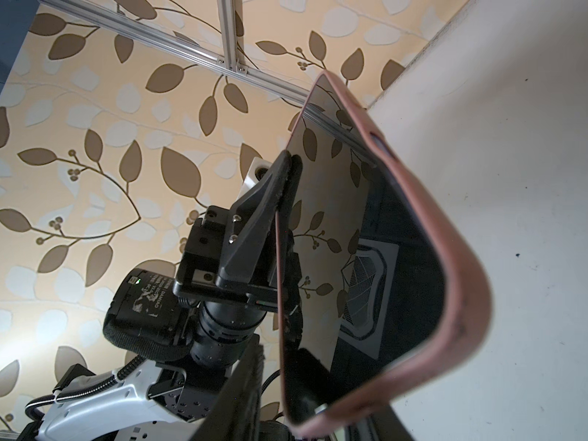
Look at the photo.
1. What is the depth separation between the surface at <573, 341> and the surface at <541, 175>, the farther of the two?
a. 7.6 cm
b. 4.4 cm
b
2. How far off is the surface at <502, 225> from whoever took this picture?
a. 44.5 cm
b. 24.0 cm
b
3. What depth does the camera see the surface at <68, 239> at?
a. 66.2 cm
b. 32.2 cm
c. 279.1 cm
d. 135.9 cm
a
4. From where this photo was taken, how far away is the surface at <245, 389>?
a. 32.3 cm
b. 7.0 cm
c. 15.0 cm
b
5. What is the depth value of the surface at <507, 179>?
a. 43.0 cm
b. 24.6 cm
b
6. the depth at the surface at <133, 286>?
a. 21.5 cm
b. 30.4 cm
a
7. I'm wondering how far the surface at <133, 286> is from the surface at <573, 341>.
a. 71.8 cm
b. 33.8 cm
b
